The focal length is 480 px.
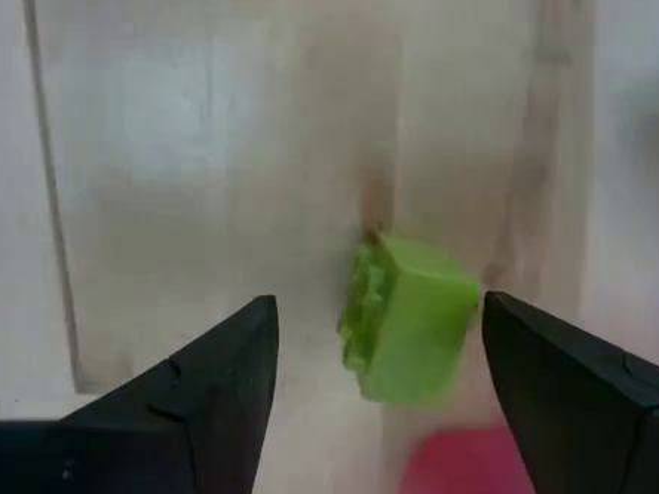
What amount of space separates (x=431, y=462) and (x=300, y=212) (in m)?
0.084

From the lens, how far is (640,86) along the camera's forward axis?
4.88 inches

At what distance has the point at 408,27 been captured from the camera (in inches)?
4.59

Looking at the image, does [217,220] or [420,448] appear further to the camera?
[420,448]

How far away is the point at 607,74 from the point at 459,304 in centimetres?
7.6

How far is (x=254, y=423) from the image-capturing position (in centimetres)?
8.7

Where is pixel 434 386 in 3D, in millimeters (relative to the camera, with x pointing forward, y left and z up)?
(106, -23, -31)

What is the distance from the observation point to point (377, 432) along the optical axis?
14.6cm

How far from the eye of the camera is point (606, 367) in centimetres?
6.9

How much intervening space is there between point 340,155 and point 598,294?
86 mm

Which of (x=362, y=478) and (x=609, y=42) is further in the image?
(x=362, y=478)

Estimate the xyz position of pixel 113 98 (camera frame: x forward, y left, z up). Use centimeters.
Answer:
(11.7, 5.2, 3.6)

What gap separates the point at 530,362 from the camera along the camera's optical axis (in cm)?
8.4

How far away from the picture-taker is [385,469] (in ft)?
0.492

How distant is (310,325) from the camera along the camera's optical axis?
5.34 inches

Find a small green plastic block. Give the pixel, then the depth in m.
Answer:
(407, 319), 0.102 m
